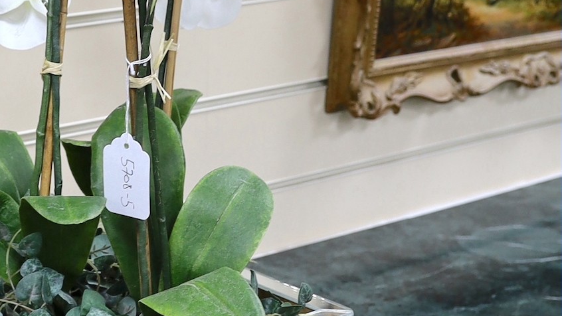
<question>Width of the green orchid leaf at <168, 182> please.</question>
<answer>7.5 centimetres</answer>
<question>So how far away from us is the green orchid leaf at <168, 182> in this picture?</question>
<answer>148.3 centimetres</answer>
